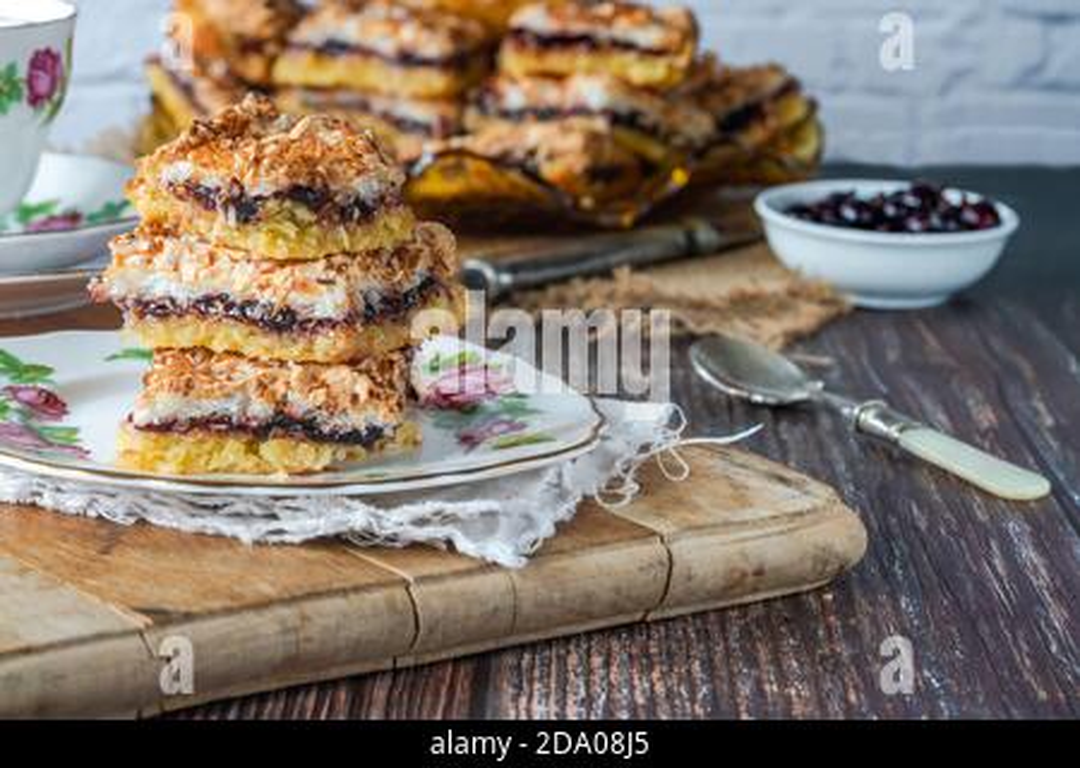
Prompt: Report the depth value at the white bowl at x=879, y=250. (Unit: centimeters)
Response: 103.7 cm

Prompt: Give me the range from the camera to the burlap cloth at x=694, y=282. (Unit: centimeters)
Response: 106.0 cm

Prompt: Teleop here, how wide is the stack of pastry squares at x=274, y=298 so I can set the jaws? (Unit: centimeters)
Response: 9.3 cm

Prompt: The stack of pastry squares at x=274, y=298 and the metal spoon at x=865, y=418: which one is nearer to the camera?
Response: the stack of pastry squares

